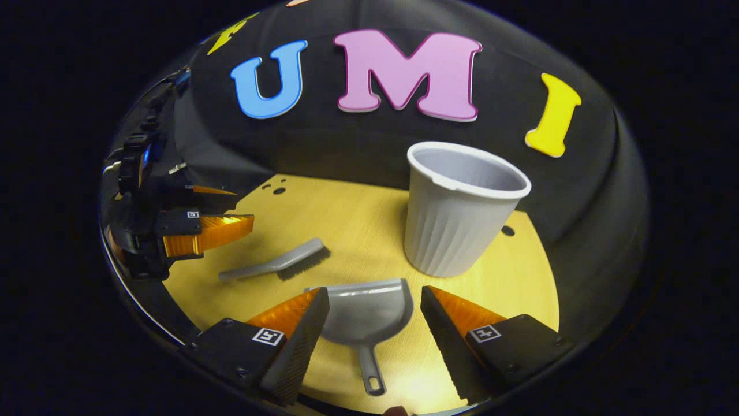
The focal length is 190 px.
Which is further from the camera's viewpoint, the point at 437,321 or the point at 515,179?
the point at 515,179

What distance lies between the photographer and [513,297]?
277 millimetres

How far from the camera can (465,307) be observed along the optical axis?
0.318ft

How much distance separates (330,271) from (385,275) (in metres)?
0.119

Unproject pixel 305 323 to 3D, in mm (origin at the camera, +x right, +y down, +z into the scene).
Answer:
(-38, 74, 85)

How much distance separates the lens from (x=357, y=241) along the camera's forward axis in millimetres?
440

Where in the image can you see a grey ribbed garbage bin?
[456,214]

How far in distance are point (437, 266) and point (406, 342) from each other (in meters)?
0.168

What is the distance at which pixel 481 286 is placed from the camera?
31.7cm

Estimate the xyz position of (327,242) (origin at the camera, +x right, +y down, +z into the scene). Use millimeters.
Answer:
(-105, 83, 437)

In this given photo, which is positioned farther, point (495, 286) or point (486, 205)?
point (495, 286)

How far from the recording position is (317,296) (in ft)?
0.409

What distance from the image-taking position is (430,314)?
11.0cm

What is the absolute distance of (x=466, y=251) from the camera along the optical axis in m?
0.262

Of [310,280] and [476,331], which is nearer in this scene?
[476,331]

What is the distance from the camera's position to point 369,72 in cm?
27.4

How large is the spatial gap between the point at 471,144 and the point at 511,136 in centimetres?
11.1

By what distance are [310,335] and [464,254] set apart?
26.5cm

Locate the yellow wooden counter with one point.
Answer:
[358, 219]

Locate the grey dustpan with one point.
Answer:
(366, 315)
